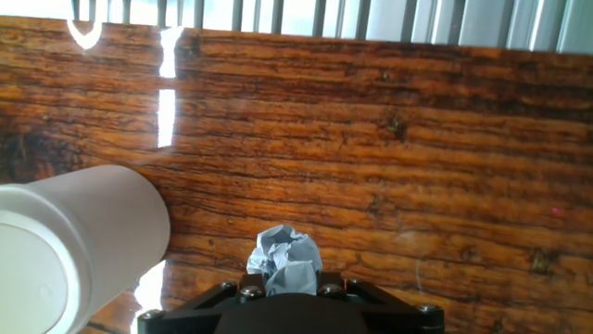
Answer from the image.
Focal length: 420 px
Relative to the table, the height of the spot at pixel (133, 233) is 6.4 cm.
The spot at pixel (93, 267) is 12.3 cm above the table.
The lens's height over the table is 39.5 cm.
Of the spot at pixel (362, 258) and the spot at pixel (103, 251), the spot at pixel (362, 258) is lower.
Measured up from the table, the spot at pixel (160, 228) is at 1.9 cm.
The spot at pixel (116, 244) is 9.0 cm above the table.
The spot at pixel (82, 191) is 8.9 cm above the table.
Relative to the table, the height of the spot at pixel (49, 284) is 14.4 cm.
